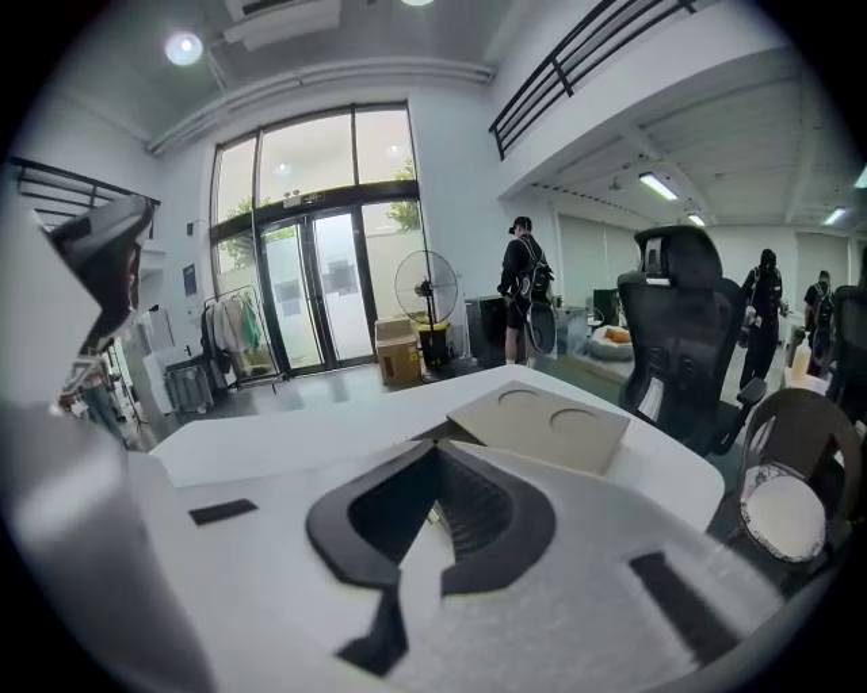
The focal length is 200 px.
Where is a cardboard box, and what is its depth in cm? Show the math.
Pixel: (398, 355)
Endpoints: (380, 364), (418, 358)
Span in pixels = √((418 - 380)² + (364 - 358)²) = 38 px
Actual span ≈ 46.5 cm
Depth = focal length × actual span / span in pixels = 200 × 46.5 / 38 = 244.7 cm
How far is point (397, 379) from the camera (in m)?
2.399
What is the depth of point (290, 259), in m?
2.533
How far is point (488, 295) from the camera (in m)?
2.954
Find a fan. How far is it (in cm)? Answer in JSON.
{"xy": [426, 284], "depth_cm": 208.8}
